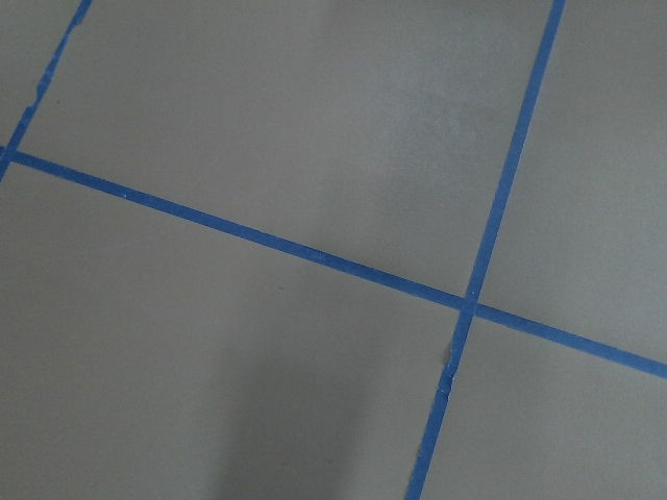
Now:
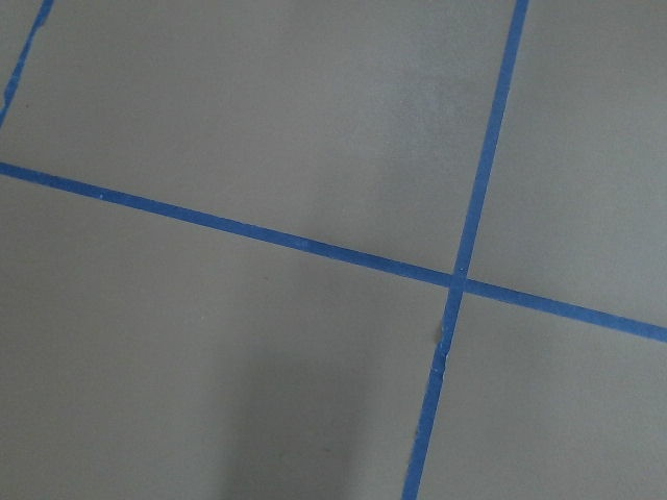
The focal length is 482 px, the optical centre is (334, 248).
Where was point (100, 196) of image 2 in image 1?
[124, 195]
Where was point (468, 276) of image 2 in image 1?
[479, 300]
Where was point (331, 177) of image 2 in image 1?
[352, 194]
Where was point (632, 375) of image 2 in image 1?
[632, 409]
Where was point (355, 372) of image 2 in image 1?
[363, 386]
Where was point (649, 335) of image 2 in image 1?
[652, 372]
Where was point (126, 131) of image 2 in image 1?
[154, 134]
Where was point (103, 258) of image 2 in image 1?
[123, 257]
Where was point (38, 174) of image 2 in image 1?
[64, 169]
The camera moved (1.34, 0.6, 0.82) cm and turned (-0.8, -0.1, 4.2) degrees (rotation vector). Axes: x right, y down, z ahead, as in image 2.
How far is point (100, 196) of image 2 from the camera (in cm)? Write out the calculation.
Match in image 1: (124, 195)
Lens distortion: small
Corrected for the turn = (124, 195) rotated by (0.8, 0.1, -4.2) degrees = (121, 204)
Disparity in x = 121 - 100 = 21 px
Pixels from centre = 121 - 334 = -213 px
Depth = (focal length × move right - pixels from centre × move ahead) / disparity = (482 × 1.34 - (-213) × 0.82) / 21 = (645.88 - (-174.66)) / 21 = 820.54 / 21 = 39.1 cm
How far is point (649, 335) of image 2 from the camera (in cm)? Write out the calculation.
Match in image 1: (652, 372)
Lens distortion: small
Corrected for the turn = (652, 372) rotated by (0.8, 0.1, -4.2) degrees = (660, 341)
Disparity in x = 660 - 649 = 11 px
Pixels from centre = 660 - 334 = 326 px
Depth = (focal length × move right - pixels from centre × move ahead) / disparity = (482 × 1.34 - 326 × 0.82) / 11 = (645.88 - 267.32) / 11 = 378.56 / 11 = 34.4 cm
